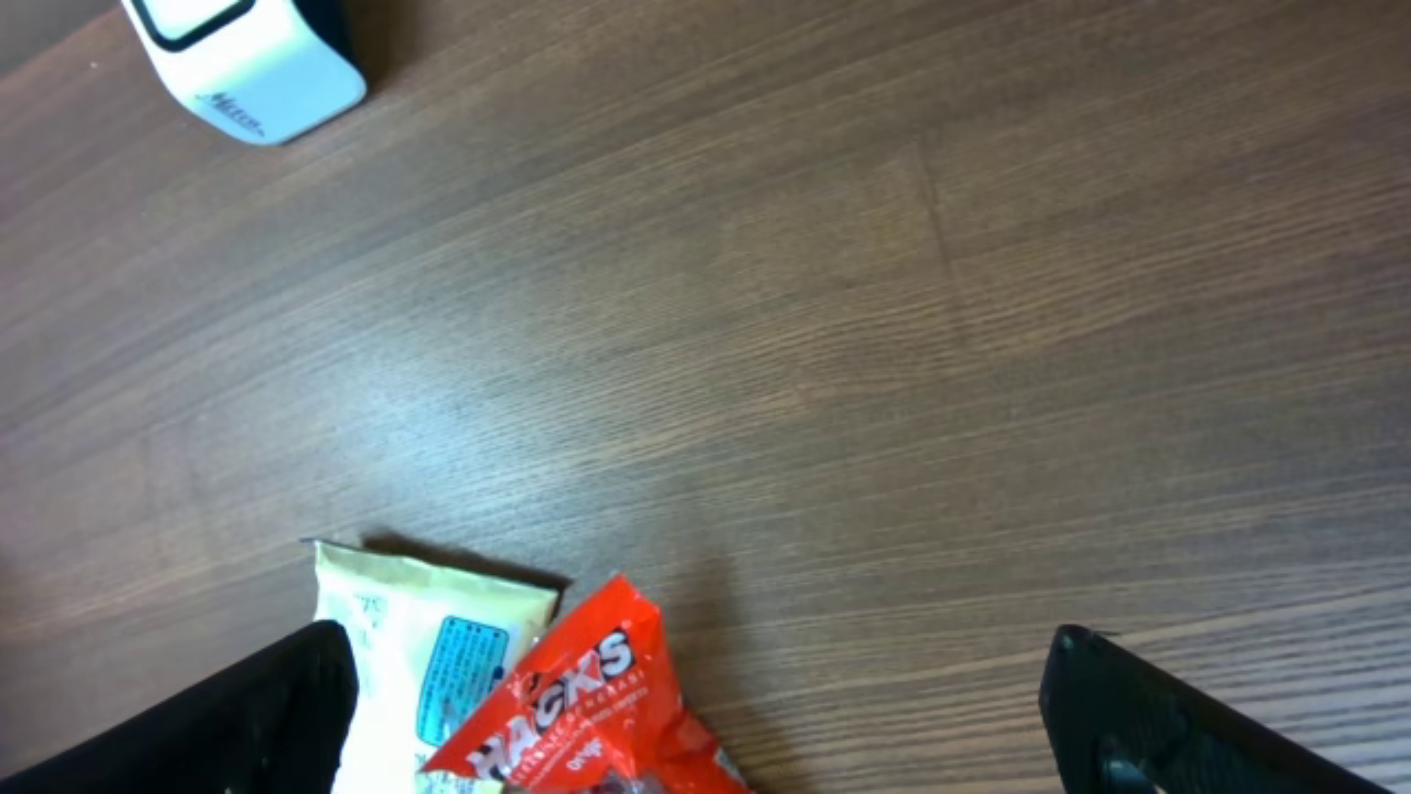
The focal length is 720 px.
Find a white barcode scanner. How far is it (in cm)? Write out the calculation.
Location: (252, 58)
Opposite edges: (157, 72), (358, 72)
Span in pixels = 358 - 157 = 201 px
Actual span ≈ 9.8 cm
Depth = focal length × actual span / span in pixels = 720 × 9.8 / 201 = 35.1 cm
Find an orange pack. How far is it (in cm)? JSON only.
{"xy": [585, 726], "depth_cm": 28.2}
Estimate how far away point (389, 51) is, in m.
0.398
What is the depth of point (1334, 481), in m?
0.265
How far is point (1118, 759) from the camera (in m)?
0.079
